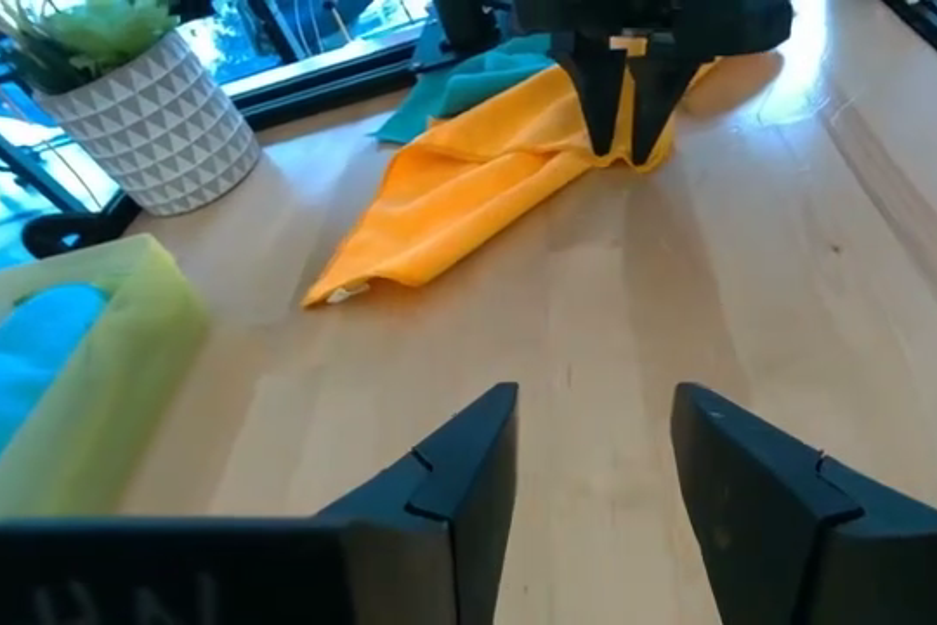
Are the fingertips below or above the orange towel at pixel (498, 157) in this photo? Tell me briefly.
The fingertips appear below the orange towel at pixel (498, 157) in the photo.
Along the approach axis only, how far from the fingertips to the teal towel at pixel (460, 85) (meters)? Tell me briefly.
Roughly 0.414 m.
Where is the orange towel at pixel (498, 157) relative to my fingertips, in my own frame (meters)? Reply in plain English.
0.046 m to the left, 0.026 m up and 0.337 m forward, relative to the hand.
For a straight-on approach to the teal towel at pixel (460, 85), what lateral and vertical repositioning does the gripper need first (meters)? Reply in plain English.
Needs 0.083 m to the left and 0.079 m up to point at the teal towel at pixel (460, 85).
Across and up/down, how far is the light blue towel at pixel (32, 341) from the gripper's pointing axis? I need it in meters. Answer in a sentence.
In the gripper's own frame, pointing the fingers straight at the light blue towel at pixel (32, 341) calls for a shift of 0.321 m to the left and 0.072 m down.
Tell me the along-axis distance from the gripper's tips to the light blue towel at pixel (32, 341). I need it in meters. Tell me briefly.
0.213 m from the fingertips.
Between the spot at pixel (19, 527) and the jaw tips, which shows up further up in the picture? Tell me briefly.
In the picture, the jaw tips appear further up.
